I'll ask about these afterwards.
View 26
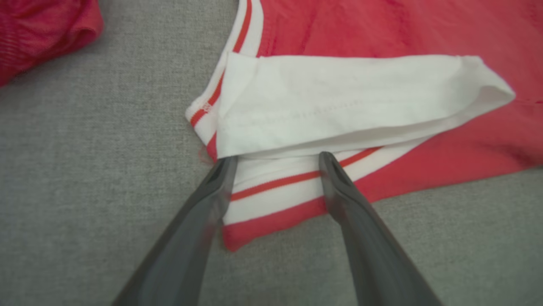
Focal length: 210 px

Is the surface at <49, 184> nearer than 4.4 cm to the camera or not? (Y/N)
N
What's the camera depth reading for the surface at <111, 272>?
around 7.9 cm
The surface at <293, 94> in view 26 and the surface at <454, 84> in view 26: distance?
around 8.3 cm
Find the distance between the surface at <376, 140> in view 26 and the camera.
around 10.6 cm
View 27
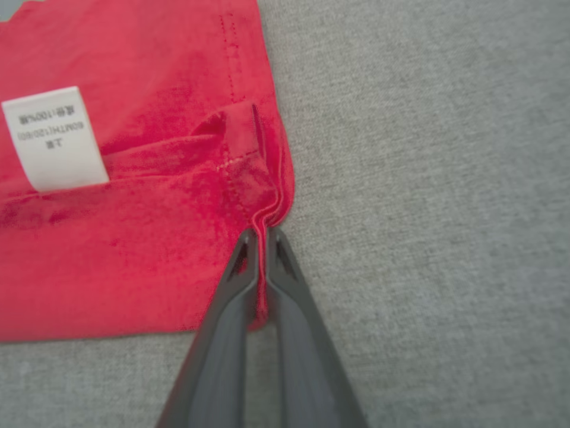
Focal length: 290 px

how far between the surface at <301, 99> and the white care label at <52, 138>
around 9.0 cm
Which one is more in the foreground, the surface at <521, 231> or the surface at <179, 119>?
the surface at <521, 231>
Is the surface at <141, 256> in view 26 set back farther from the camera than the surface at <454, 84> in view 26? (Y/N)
N
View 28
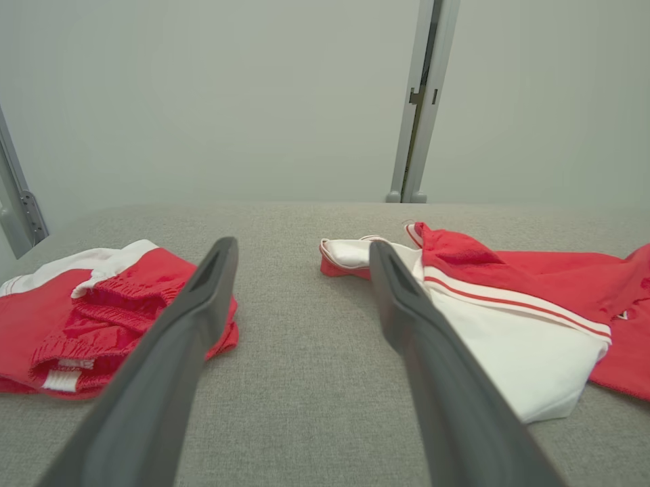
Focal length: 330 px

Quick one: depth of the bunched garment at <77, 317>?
around 24.2 cm
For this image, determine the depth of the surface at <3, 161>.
around 72.0 cm
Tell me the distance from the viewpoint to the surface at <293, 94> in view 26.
around 10.0 cm
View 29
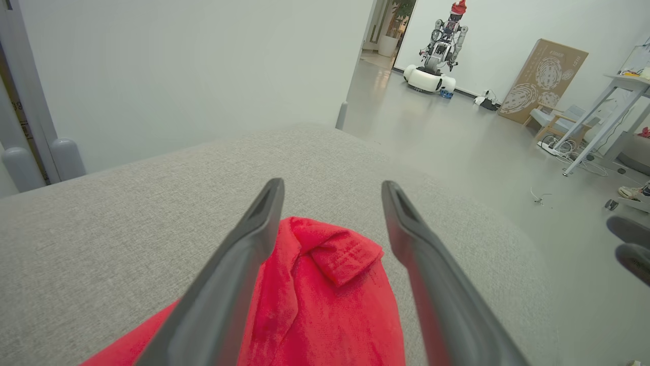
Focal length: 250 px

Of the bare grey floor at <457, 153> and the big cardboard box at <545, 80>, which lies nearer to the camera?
the bare grey floor
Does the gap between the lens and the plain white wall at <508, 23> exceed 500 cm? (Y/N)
N
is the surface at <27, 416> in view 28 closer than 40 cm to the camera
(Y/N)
Y
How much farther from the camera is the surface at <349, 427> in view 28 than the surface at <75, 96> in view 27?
13.1 cm
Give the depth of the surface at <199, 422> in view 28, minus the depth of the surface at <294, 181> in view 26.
10.6 cm
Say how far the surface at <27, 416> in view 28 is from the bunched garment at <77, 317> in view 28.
around 7.3 cm
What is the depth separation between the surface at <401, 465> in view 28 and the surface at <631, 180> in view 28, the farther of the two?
around 74.4 cm
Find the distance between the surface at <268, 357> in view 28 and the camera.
around 25.0 cm
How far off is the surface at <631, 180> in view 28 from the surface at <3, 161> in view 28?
around 165.7 cm
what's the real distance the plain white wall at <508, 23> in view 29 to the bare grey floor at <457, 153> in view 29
around 206.3 cm
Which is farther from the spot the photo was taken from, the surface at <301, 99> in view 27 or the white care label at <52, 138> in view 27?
the surface at <301, 99> in view 27
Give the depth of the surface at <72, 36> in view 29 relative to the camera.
around 40.4 cm
